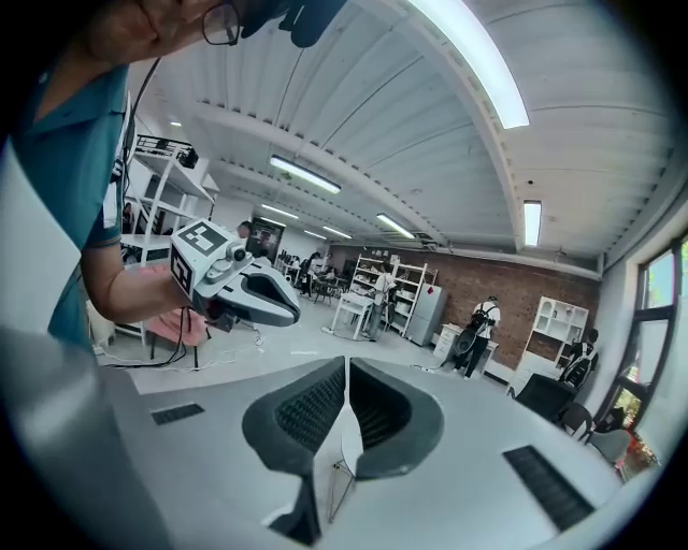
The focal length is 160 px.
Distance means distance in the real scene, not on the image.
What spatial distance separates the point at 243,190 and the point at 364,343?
649.7 centimetres

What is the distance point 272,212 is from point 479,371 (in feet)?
26.299

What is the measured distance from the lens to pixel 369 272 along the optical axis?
6.081m

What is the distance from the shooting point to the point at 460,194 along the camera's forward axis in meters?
2.285

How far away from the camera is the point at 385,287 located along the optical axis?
369.0 centimetres

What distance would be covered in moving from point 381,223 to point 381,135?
3.603 metres

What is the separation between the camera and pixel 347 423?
4.285 feet

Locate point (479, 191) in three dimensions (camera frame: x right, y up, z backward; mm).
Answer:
(2102, 1330, -1978)

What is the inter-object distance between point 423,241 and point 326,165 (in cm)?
375.1

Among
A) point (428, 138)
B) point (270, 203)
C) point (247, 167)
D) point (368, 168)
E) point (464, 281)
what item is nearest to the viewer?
point (428, 138)

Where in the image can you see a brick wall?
(505, 285)

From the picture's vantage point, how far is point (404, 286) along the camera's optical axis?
5.317 metres

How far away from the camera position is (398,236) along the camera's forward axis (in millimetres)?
5355

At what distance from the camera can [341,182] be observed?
128.34 inches

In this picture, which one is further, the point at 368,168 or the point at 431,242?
the point at 431,242

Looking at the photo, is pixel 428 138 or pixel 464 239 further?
pixel 464 239

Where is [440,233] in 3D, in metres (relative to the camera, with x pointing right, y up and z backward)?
(2.661, 1.197, -4.223)

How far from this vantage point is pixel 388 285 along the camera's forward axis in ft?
12.089
